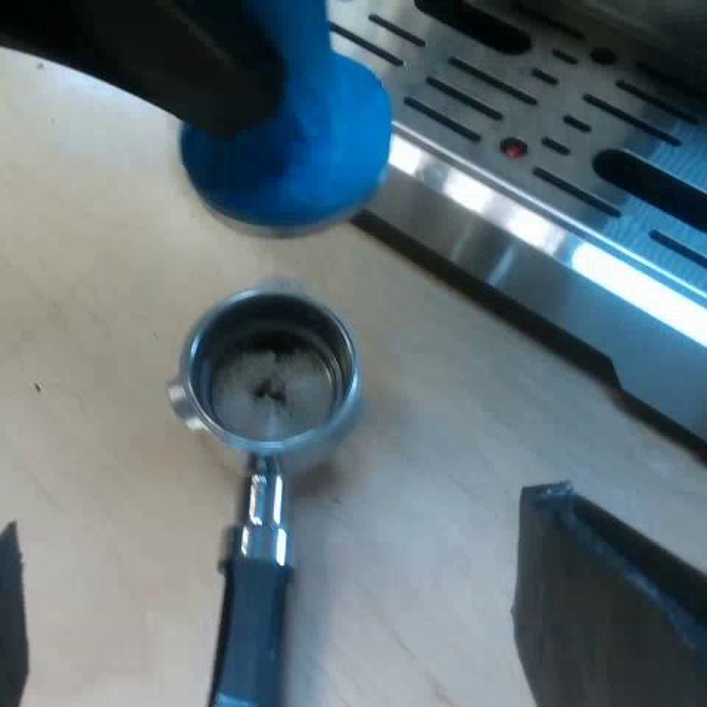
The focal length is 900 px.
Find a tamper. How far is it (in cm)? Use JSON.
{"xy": [283, 127], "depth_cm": 19.3}
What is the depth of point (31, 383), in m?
0.370
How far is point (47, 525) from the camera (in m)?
0.338
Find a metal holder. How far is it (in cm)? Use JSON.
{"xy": [271, 386], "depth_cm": 31.5}
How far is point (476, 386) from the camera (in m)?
0.364
